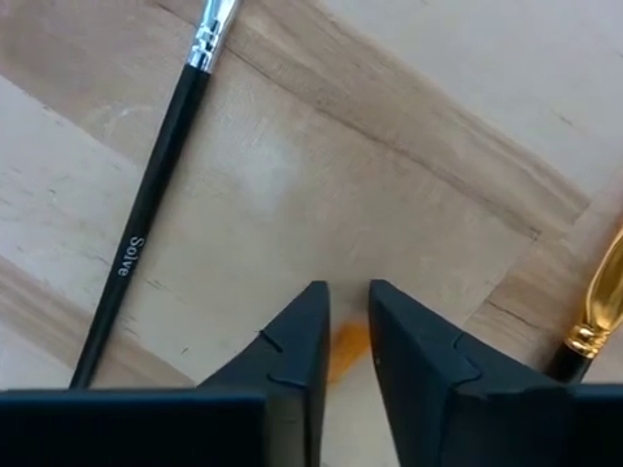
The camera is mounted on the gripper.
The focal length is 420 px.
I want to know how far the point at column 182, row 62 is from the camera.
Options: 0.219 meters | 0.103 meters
0.103 meters
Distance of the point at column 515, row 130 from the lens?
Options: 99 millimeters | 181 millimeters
99 millimeters
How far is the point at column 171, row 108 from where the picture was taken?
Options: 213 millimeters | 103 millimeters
103 millimeters
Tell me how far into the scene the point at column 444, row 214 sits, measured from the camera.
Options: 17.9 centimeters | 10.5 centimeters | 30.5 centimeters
10.5 centimeters
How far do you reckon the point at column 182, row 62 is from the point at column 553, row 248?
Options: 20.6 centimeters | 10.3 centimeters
10.3 centimeters
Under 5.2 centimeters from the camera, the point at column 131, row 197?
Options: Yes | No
No
